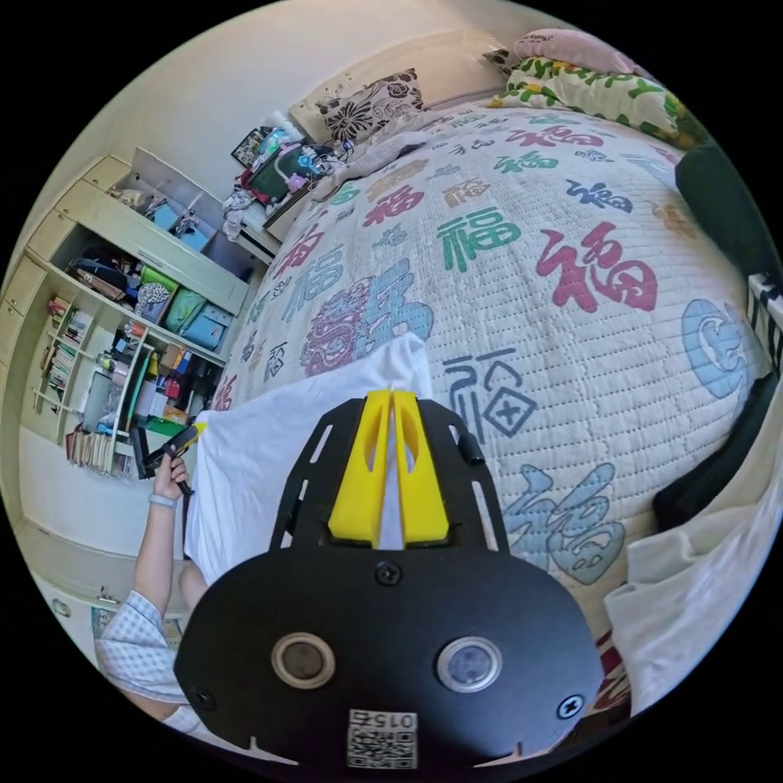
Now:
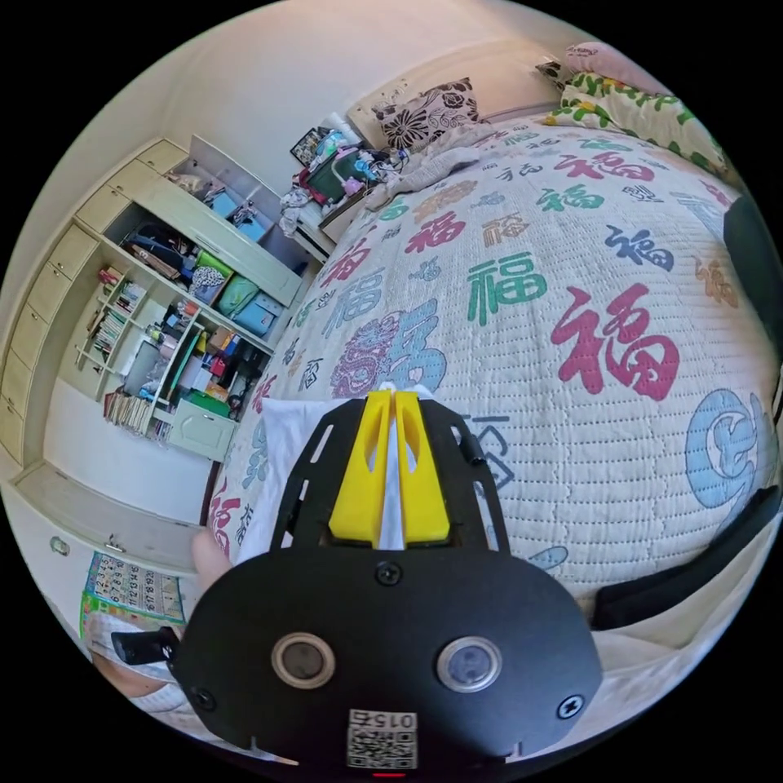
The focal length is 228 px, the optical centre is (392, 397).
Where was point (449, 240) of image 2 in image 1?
[410, 208]
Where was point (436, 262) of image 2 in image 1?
[400, 227]
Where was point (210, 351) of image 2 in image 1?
[163, 372]
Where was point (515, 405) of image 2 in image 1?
[518, 336]
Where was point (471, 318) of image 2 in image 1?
[449, 268]
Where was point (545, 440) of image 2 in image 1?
[558, 362]
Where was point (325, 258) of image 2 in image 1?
[272, 257]
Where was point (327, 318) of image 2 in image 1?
[286, 303]
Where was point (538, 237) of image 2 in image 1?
[502, 195]
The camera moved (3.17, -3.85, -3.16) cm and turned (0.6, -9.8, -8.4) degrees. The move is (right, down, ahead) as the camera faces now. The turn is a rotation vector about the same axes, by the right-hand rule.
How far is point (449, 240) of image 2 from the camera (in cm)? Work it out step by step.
In image 1: (410, 208)
Lens distortion: too large to triangulate
Depth by eye: about 34.8 cm
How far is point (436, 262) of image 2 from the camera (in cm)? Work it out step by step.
In image 1: (400, 227)
Lens distortion: too large to triangulate
Depth by eye: about 33.8 cm
